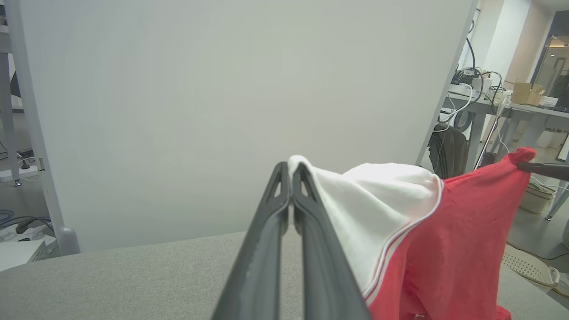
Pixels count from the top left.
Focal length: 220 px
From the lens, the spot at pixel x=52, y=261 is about 15.5 in away.
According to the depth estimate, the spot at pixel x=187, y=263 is 16.4 in from the camera.
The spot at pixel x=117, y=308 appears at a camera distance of 12.7 in.
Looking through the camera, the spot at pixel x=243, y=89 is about 23.3 in away.
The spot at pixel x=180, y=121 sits 22.8 in from the camera.
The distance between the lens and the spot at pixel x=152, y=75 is 20.4 in.
